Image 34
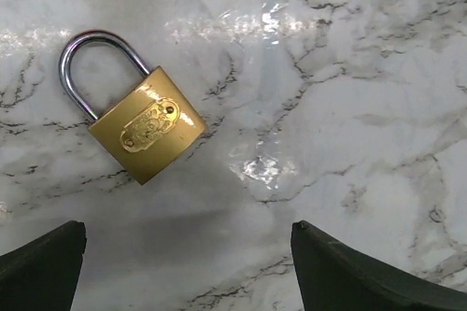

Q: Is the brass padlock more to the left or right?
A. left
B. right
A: A.
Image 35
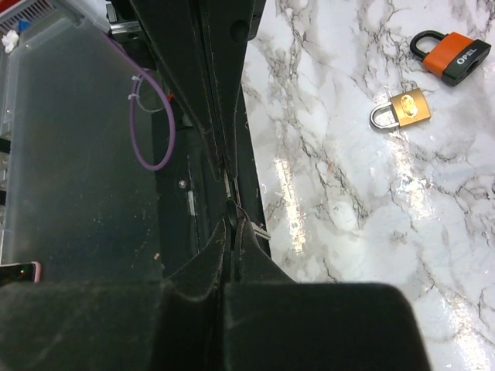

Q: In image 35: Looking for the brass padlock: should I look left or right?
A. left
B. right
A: B.
